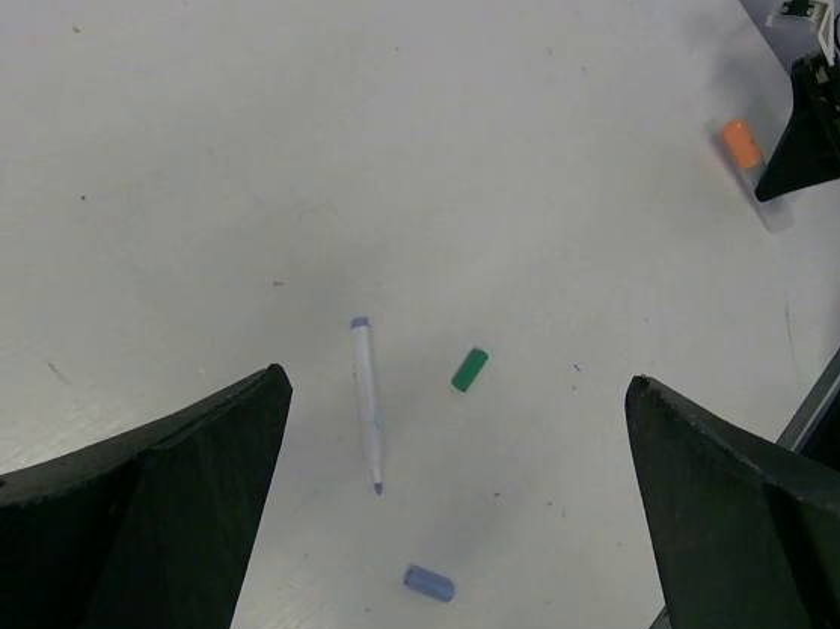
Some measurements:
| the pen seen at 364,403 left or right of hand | left |
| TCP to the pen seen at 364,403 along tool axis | 116 millimeters |
